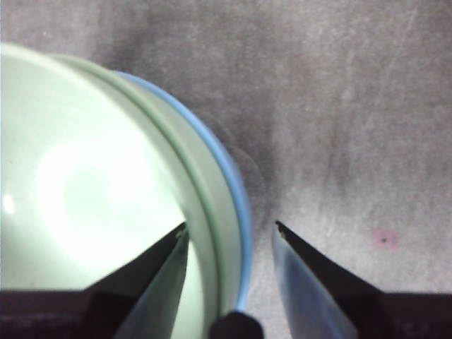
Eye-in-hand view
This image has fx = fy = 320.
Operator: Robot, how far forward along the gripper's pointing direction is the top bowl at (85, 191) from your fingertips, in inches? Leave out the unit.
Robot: 1.4
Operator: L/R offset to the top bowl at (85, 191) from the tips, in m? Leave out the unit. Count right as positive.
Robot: -0.076
